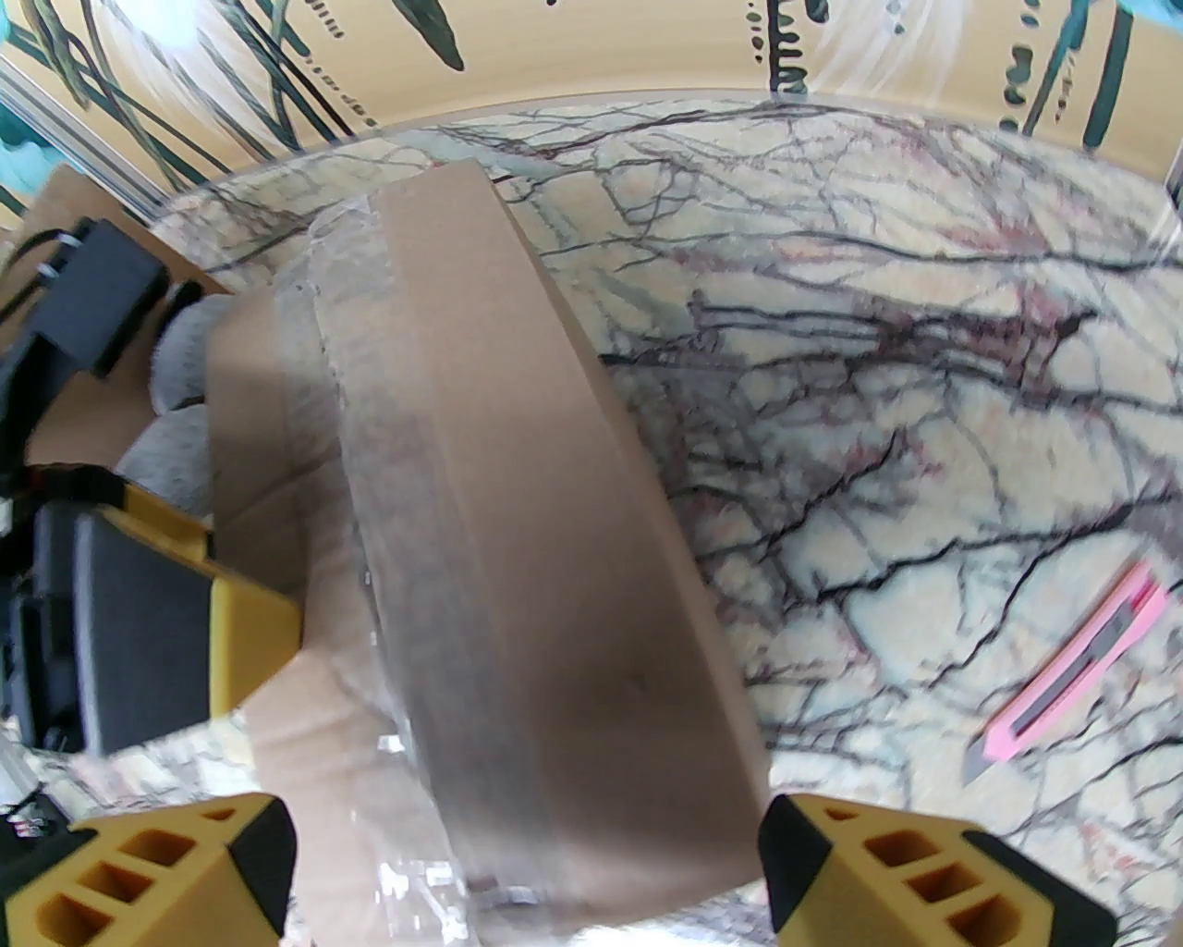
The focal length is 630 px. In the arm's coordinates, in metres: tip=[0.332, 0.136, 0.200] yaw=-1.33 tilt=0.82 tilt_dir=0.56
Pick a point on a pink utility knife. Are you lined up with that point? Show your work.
Pink utility knife: pixel (1008, 734)
Where the gripper would land if lowered vertically: (598, 754)
Error right in the image ≈ 0.172 m
Error up in the image ≈ -0.039 m, ignoring height (the point only appears above the landing spot because of the viewpoint)
Image right, in the arm's axes = (cos(yaw), sin(yaw)) = (cos(-1.33), sin(-1.33)) = (0.238, -0.971)
Image up, in the arm's axes = (-sin(yaw), cos(yaw)) = (0.971, 0.238)
Move = error right · image right + error up · image up = 0.172 · (0.238, -0.971) + (-0.039) · (0.971, 0.238) = (0.003, -0.176) m
Goal = tip + move = (0.332, 0.136) + (0.003, -0.176) = (0.335, -0.040) m
Length of the move = √(0.003² + (-0.176)²) = 0.176 m
Lined up (within 0.02 m)? 0.176 ≥ 0.02, so no
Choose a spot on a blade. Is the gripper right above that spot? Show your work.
Blade: pixel (975, 764)
Where the gripper would land if lowered vertically: (598, 754)
Error right in the image ≈ 0.153 m
Error up in the image ≈ -0.050 m
Image right, in the arm's axes = (cos(yaw), sin(yaw)) = (cos(-1.33), sin(-1.33)) = (0.238, -0.971)
Image up, in the arm's axes = (-sin(yaw), cos(yaw)) = (0.971, 0.238)
Move = error right · image right + error up · image up = 0.153 · (0.238, -0.971) + (-0.050) · (0.971, 0.238) = (-0.012, -0.160) m
Goal = tip + move = (0.332, 0.136) + (-0.012, -0.160) = (0.320, -0.024) m
Length of the move = √((-0.012)² + (-0.160)²) = 0.160 m
Lined up (within 0.02 m)? 0.160 ≥ 0.02, so no
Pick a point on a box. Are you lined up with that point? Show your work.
Box: pixel (432, 465)
Where the gripper would land if lowered vertically: (598, 754)
Error right in the image ≈ -0.042 m
Error up in the image ≈ 0.070 m
Image right, in the arm's axes = (cos(yaw), sin(yaw)) = (cos(-1.33), sin(-1.33)) = (0.238, -0.971)
Image up, in the arm's axes = (-sin(yaw), cos(yaw)) = (0.971, 0.238)
Move = error right · image right + error up · image up = -0.042 · (0.238, -0.971) + 0.070 · (0.971, 0.238) = (0.058, 0.057) m
Goal = tip + move = (0.332, 0.136) + (0.058, 0.057) = (0.390, 0.193) m
Length of the move = √(0.058² + 0.057²) = 0.081 m
Lined up (within 0.02 m)? 0.081 ≥ 0.02, so no
